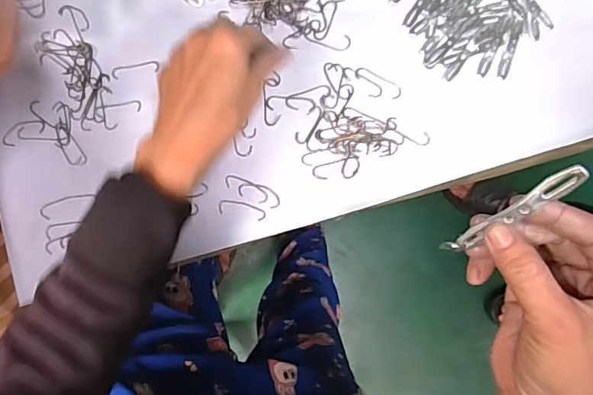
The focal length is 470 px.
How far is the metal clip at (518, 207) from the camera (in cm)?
23.8
